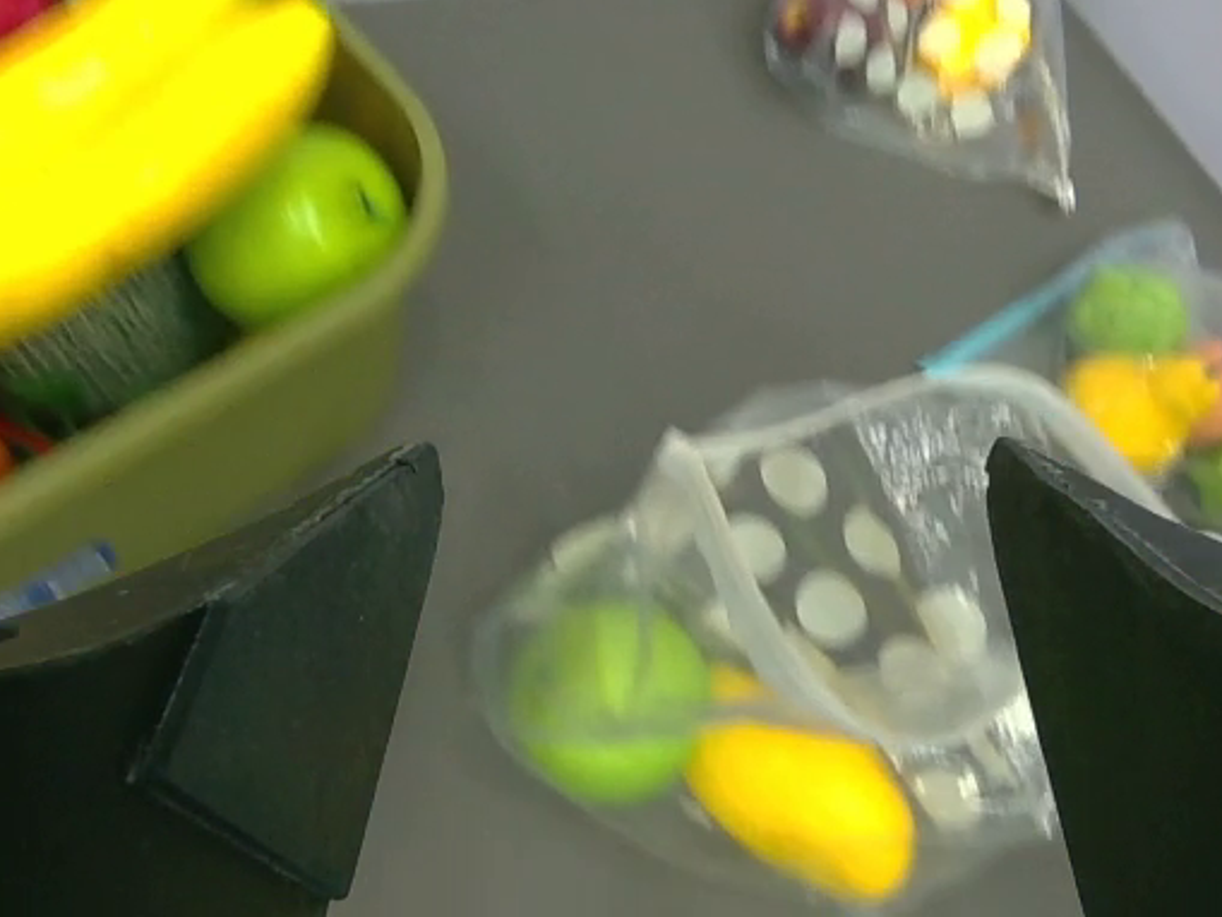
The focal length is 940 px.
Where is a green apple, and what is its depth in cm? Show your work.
Pixel: (320, 219)
Opposite edges: (225, 316), (376, 155)
Size in the image = sqrt((376 - 225)^2 + (316 - 155)^2) = 221 px
Real size: about 8.1 cm
Depth = focal length * real size / size in the image = 940 * 8.1 / 221 = 34.5 cm
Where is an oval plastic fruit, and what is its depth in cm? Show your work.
Pixel: (805, 798)
Opposite edges: (696, 752), (914, 848)
Size in the image = sqrt((914 - 696)^2 + (848 - 752)^2) = 238 px
Real size: about 10.5 cm
Depth = focal length * real size / size in the image = 940 * 10.5 / 238 = 41.5 cm
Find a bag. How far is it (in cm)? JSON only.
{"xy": [913, 22], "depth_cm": 67.1}
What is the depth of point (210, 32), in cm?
27.8
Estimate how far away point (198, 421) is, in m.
0.292
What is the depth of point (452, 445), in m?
0.475
